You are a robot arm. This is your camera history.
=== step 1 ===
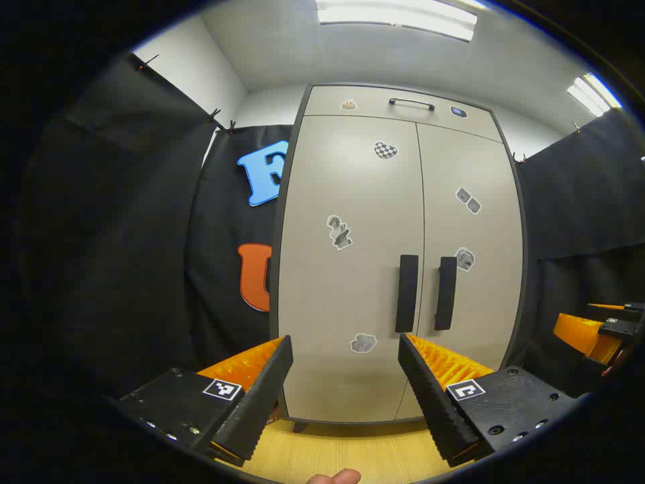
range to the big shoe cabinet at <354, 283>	14in
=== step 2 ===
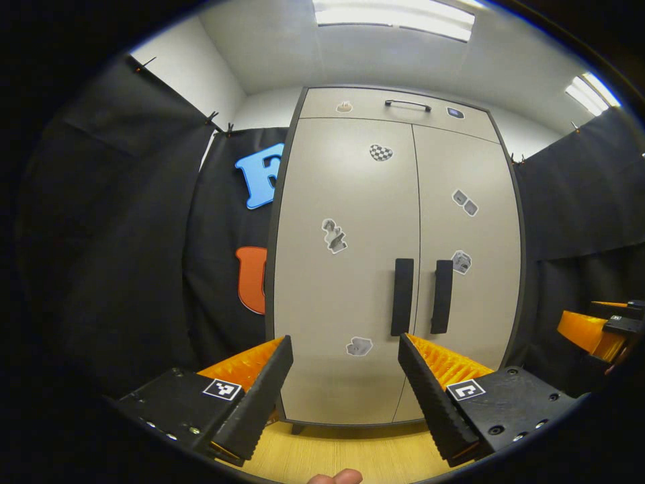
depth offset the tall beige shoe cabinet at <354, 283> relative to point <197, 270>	-17in
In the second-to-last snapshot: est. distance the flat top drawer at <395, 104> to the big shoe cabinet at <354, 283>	18in
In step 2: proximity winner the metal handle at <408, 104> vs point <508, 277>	point <508, 277>
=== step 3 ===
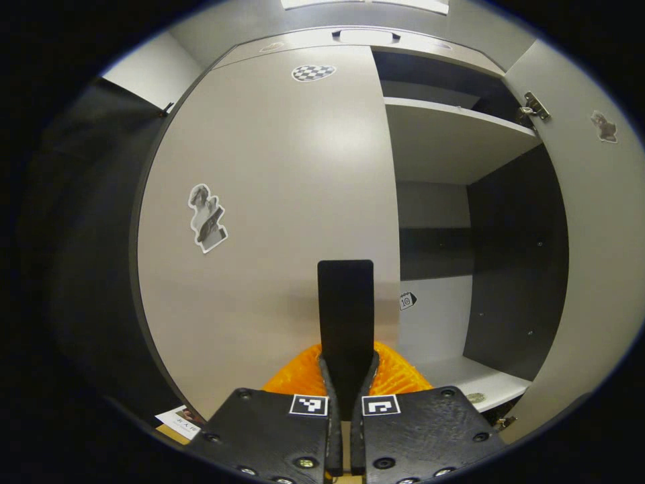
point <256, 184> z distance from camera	6in
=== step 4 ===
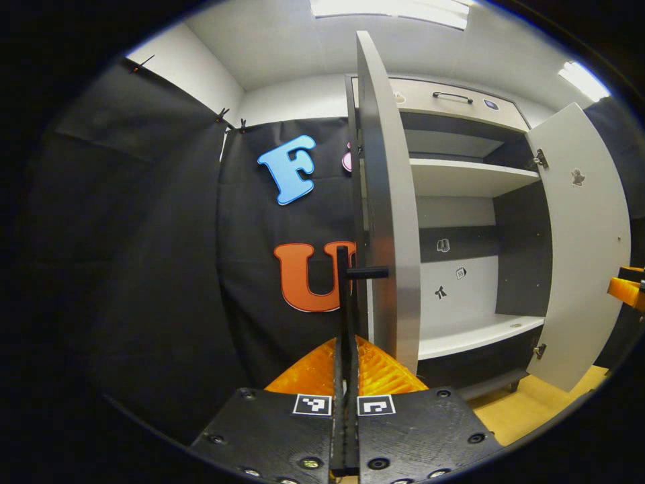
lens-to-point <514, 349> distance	16in
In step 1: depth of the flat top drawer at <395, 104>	15in
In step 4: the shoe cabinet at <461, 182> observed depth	17in
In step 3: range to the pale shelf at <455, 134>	8in
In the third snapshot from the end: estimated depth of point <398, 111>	15in
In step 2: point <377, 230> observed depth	14in
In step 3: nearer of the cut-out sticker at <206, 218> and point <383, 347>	point <383, 347>
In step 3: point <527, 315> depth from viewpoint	8in
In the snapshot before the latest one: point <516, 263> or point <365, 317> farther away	point <516, 263>
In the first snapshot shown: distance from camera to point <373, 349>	13in
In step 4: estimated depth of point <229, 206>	32in
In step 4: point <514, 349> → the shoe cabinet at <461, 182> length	26in
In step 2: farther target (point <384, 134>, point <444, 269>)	point <384, 134>
